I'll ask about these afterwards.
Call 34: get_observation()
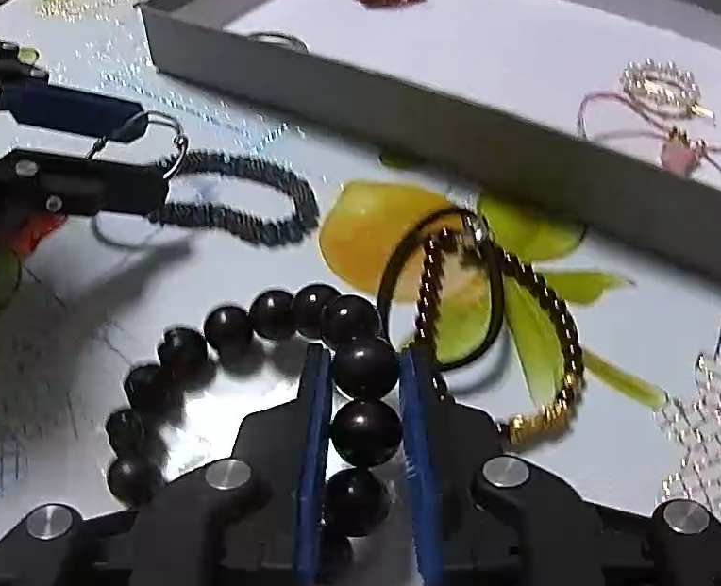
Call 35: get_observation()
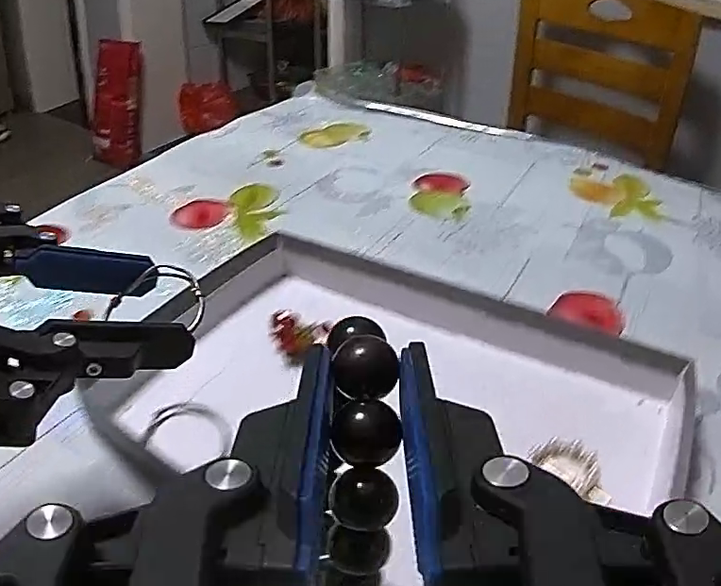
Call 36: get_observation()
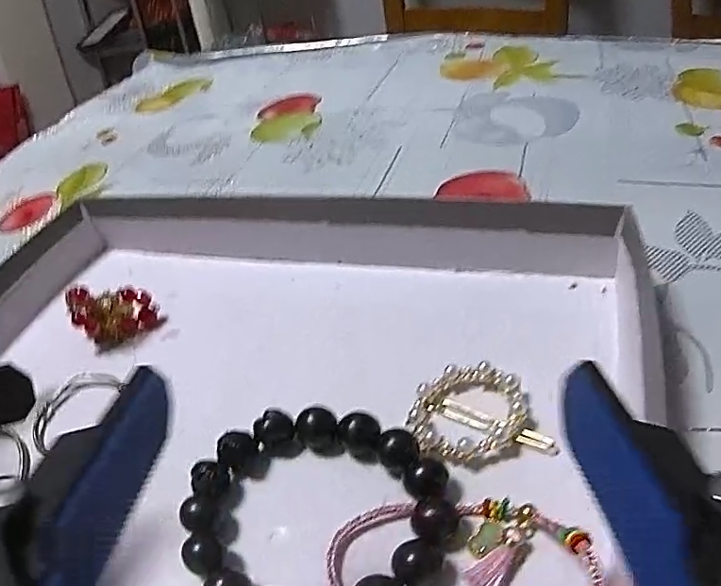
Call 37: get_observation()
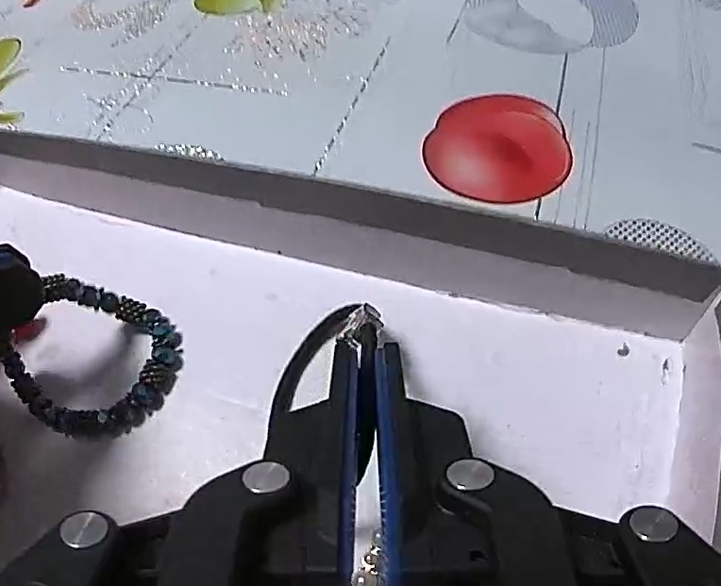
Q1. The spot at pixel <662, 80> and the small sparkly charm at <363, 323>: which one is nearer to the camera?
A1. small sparkly charm at <363, 323>

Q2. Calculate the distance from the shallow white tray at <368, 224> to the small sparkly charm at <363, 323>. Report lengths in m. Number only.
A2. 0.029

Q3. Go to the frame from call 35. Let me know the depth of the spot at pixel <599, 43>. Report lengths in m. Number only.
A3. 1.142

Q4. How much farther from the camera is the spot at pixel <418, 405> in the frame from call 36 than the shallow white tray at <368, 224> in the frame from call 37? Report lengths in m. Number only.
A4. 0.044

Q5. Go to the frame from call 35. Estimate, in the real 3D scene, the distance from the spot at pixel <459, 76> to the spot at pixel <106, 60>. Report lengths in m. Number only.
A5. 1.545

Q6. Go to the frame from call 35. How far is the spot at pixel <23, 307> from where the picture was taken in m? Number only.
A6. 0.392

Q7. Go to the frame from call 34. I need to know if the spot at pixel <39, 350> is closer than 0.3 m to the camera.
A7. Yes.

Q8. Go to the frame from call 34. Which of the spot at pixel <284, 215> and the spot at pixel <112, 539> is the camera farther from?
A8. spot at pixel <284, 215>

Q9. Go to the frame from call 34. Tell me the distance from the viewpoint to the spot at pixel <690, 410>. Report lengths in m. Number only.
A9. 0.149

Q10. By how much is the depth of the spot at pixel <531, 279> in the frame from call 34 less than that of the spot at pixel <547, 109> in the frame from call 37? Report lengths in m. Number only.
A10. 0.035

